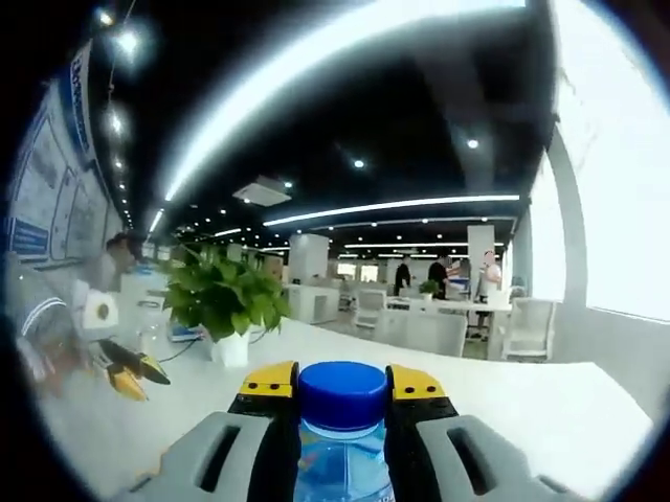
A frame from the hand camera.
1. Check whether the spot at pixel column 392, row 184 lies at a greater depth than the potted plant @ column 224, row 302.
yep
